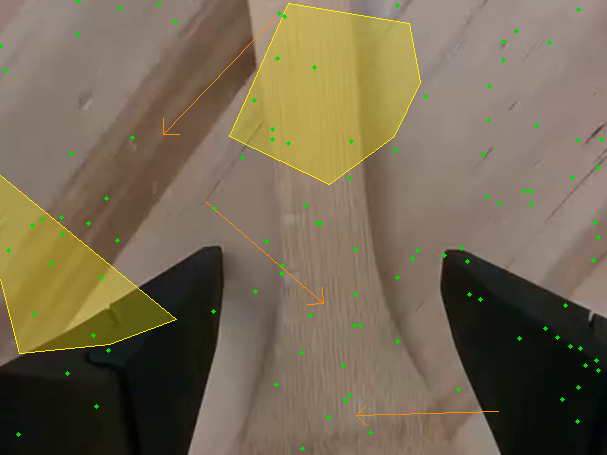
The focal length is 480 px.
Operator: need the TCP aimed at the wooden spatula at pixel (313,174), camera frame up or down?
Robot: In the picture, up.
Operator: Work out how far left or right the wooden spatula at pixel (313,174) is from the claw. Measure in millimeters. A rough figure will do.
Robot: Roughly 4 mm left for the wooden spatula at pixel (313,174).
